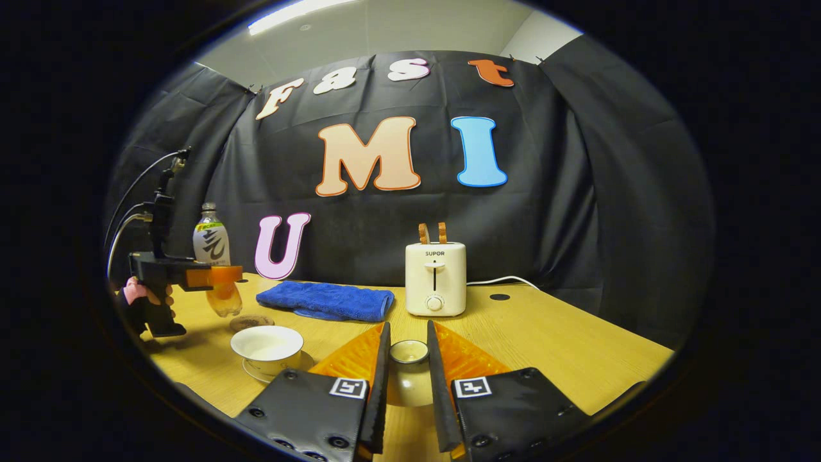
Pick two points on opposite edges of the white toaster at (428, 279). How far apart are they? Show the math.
Physical span: about 13.1 cm
Opposite edges: (405, 279), (465, 279)
Apparent span = 465 - 405 = 60 px
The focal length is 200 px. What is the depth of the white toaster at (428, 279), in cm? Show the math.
Distance = focal length * physical span / apparent span = 200 * 13.1 / 60 = 43.7 cm
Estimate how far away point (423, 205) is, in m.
0.694
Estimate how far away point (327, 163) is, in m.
0.712
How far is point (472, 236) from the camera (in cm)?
66.1
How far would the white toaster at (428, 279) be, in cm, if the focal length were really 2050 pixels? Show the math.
Distance = focal length * physical span / apparent span = 2050 * 13.1 / 60 = 447.6 cm
